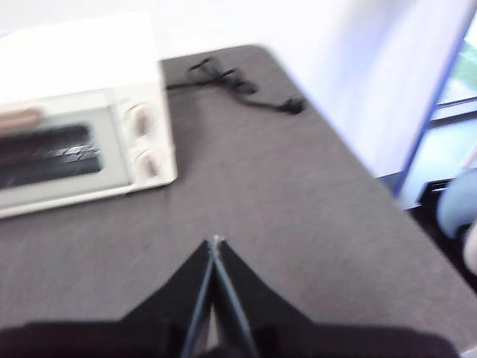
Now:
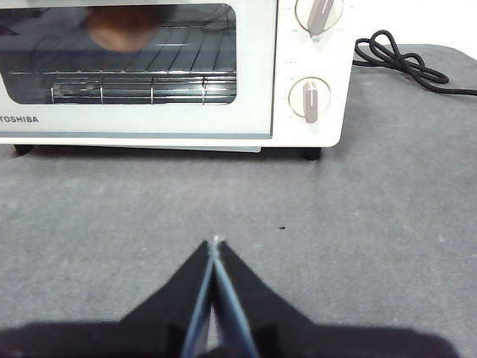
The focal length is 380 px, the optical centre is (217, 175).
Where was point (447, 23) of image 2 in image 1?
[259, 28]
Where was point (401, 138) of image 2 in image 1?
[220, 155]
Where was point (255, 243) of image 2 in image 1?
[132, 261]
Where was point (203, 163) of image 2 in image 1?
[91, 204]
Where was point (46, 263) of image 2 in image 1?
[4, 308]
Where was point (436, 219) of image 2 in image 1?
[233, 219]
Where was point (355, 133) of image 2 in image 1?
[192, 156]
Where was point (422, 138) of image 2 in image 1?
[233, 153]
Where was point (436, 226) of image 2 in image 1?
[232, 224]
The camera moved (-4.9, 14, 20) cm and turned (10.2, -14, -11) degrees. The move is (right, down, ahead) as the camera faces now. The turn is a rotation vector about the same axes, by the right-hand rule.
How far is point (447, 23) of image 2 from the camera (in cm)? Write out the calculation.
In image 1: (259, 28)
Lens distortion: small
Corrected for the turn = (259, 28) rotated by (-10.2, 14, 11) degrees = (375, 114)
Disparity in y = 114 − 23 = 91 px
Pixels from centre = 114 − 175 = -61 px
Depth = (focal length × move down − pixels from centre × move ahead) / disparity = (380 × 14 − (-61) × 20) / 91 = (5320 − (-1220)) / 91 = 6540 / 91 = 71.9 cm
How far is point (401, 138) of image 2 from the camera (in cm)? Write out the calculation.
In image 1: (220, 155)
Lens distortion: small
Corrected for the turn = (220, 155) rotated by (-10.2, 14, 11) degrees = (312, 234)
Disparity in y = 234 − 138 = 96 px
Pixels from centre = 234 − 175 = 59 px
Depth = (focal length × move down − pixels from centre × move ahead) / disparity = (380 × 14 − 59 × 20) / 96 = (5320 − 1180) / 96 = 4140 / 96 = 43.1 cm
